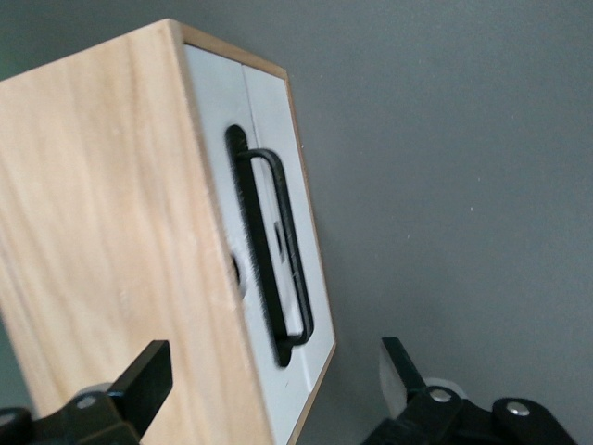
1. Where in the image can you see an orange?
This photo doesn't show any orange.
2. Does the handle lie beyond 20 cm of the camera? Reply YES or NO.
YES
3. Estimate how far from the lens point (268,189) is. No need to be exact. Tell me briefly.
About 29 cm from the camera.
